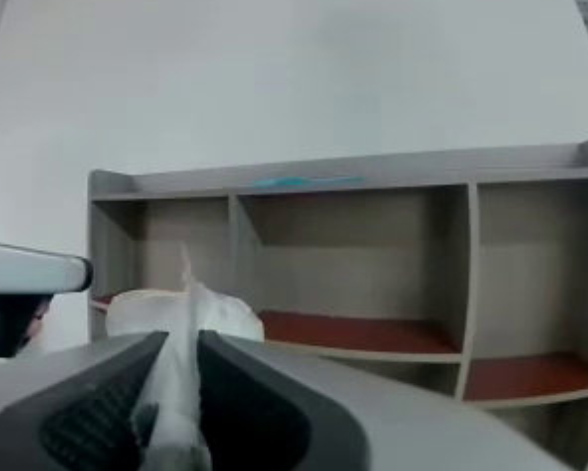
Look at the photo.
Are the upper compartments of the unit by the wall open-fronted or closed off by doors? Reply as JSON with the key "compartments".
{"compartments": "open-fronted"}
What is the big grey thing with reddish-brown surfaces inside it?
A shelving unit
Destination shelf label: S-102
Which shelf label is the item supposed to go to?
S-102
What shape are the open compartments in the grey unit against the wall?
They are rectangular.
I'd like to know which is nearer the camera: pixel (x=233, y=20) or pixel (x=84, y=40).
Pixel (x=233, y=20).
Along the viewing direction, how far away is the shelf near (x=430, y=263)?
It's about 503 millimetres away.
